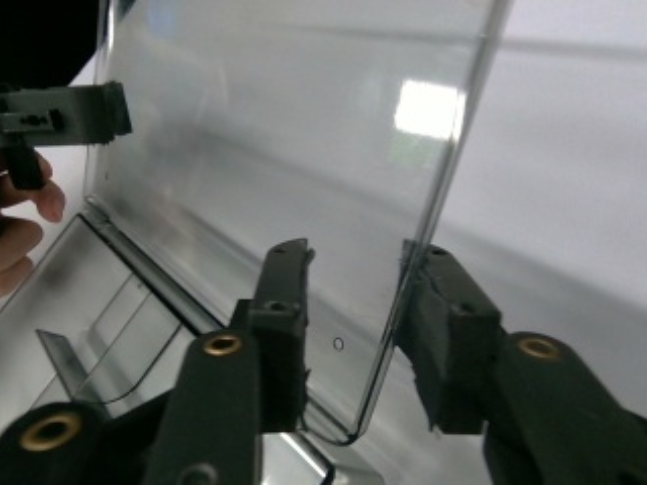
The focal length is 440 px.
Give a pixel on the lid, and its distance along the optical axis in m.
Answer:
(288, 130), 0.237 m

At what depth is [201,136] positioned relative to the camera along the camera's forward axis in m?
0.27

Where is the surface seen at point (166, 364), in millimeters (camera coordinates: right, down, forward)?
(-70, 55, 194)

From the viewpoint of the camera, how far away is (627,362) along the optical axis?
0.386 ft

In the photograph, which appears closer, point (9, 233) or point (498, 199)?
point (498, 199)

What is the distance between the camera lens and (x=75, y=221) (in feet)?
0.99

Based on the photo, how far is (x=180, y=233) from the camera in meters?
0.24

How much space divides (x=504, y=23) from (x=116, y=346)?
23.8 centimetres

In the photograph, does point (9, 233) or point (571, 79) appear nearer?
point (571, 79)

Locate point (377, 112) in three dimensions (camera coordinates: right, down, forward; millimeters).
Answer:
(25, -62, 211)

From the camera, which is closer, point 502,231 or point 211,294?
point 502,231

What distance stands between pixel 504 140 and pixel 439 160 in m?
0.03

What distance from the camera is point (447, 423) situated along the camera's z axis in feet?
0.24

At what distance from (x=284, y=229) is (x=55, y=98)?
0.359 ft

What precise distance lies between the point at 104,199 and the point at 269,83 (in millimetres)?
143

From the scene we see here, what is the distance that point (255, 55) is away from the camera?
0.29 m

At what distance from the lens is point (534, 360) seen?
66mm

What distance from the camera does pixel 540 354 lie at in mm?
68
